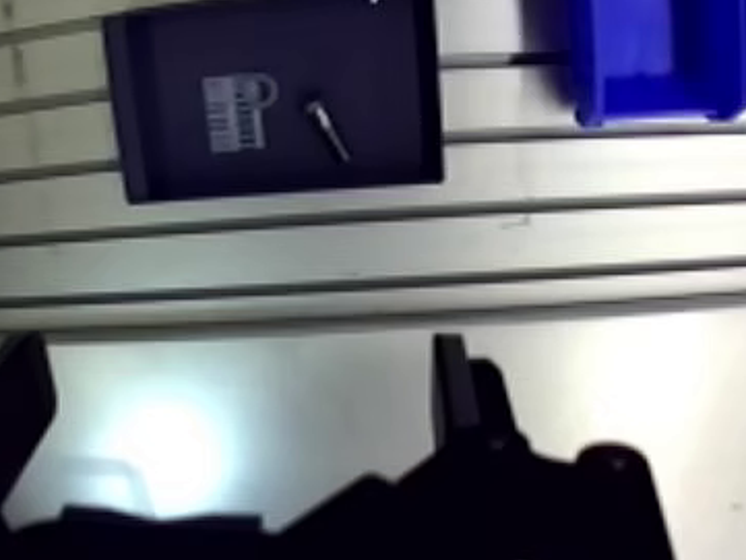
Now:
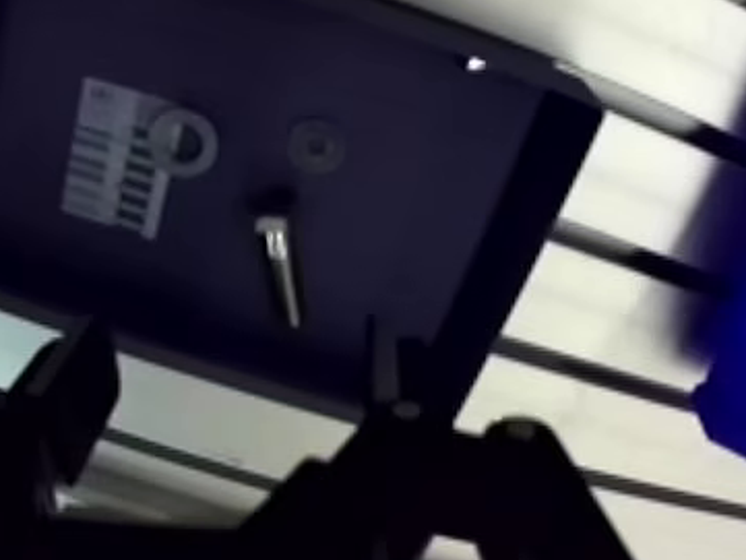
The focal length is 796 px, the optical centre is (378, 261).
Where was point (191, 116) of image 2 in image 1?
[259, 76]
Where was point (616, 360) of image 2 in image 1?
[529, 122]
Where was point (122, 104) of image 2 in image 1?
[225, 84]
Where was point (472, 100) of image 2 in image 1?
[380, 16]
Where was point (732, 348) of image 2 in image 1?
[580, 88]
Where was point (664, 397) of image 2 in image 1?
[572, 134]
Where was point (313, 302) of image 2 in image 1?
[351, 144]
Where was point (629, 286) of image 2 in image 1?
[513, 77]
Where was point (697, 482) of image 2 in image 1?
[631, 186]
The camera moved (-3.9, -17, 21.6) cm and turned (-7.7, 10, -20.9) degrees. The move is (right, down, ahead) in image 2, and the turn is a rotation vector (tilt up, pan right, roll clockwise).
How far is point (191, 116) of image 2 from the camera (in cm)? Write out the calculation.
Match in image 1: (259, 76)
Lens distortion: small
Without the rotation = (259, 76) rotated by (7.7, -10, 20.9) degrees = (208, -108)
Parallax in y = -108 - 116 = -224 px
Pixels from centre = -108 - 261 = -369 px
Depth = (focal length × move down - pixels from centre × move ahead) / parallax = (796 × (-17) - (-369) × 21.6) / (-224) = (-13532 - (-7970.4)) / (-224) = -5561.6 / (-224) = 24.8 cm
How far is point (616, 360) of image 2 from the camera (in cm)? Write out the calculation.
Match in image 1: (529, 122)
Lens distortion: too large to triangulate
Depth by eye ≈ 29.0 cm
